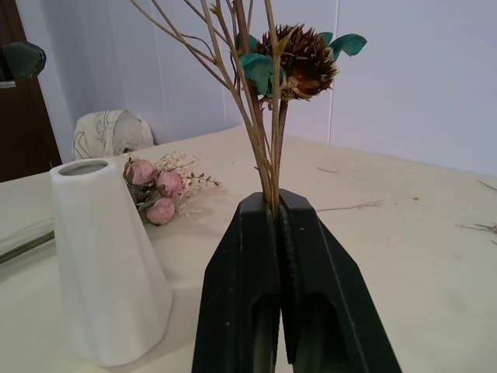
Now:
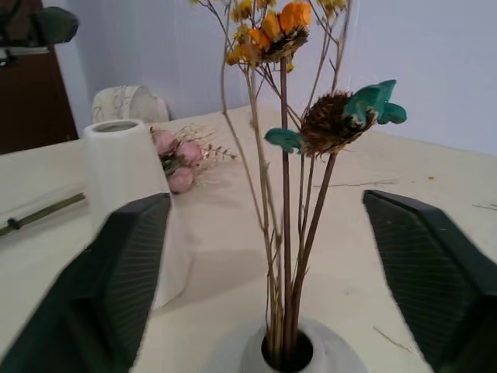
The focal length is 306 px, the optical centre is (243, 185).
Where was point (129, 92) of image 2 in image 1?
[112, 117]
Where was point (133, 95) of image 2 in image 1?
[117, 119]
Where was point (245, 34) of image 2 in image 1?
moved
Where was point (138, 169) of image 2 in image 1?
[108, 213]
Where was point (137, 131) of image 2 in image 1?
[107, 172]
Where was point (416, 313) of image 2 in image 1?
on the gripper
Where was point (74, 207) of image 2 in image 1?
[50, 243]
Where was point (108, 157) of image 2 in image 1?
[74, 202]
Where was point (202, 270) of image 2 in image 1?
[182, 310]
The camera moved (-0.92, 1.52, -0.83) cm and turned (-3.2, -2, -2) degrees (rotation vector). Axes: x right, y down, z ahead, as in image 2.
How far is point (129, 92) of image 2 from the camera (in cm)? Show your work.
Same point in image 1: (112, 117)
Lens distortion: small
Without the rotation = (112, 117) rotated by (3.2, 2, 2) degrees = (125, 96)
Disparity in x = 125 - 129 = -4 px, too small to triangulate
Estimated depth ≈ 120.7 cm
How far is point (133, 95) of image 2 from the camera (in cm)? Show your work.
Same point in image 1: (117, 119)
Lens distortion: small
Without the rotation = (117, 119) rotated by (3.2, 2, 2) degrees = (130, 98)
Disparity in x = 130 - 133 = -3 px, too small to triangulate
Estimated depth ≈ 119.6 cm
